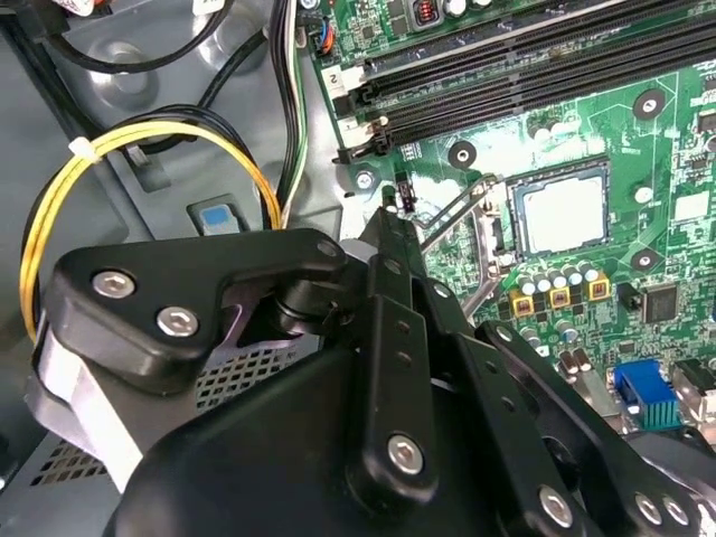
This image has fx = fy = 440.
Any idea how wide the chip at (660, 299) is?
16 millimeters.

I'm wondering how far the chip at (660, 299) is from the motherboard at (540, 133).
115 millimeters.

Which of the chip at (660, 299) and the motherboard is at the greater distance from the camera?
The chip.

